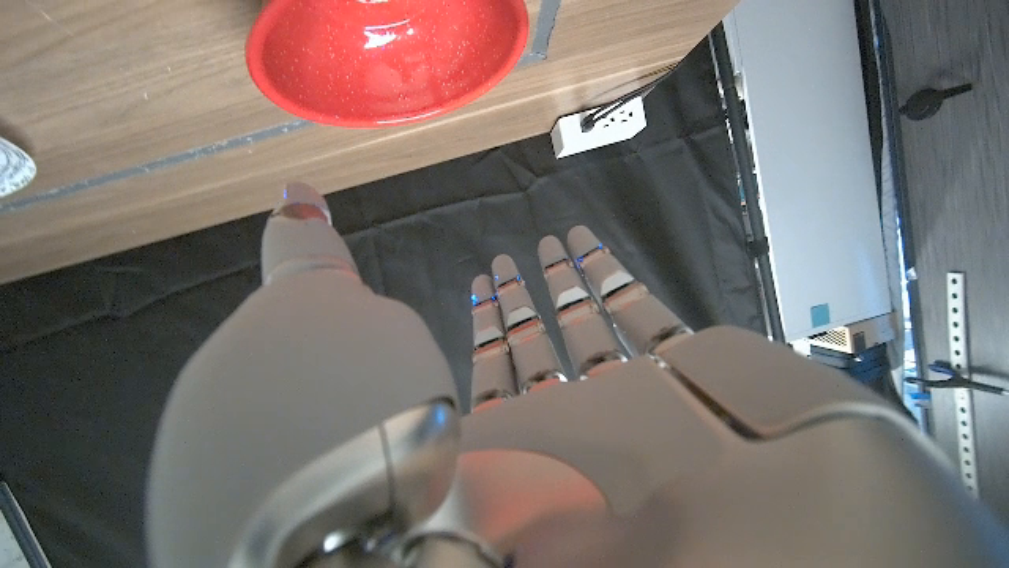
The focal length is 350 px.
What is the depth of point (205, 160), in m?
0.375
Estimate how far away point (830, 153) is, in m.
1.190
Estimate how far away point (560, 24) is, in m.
0.302
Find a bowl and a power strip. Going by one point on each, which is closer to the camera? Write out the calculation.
Bowl: at (387, 56), depth: about 25.0 cm
Power strip: at (606, 125), depth: about 53.6 cm
Comparison: 25.0 < 53.6
Answer: bowl
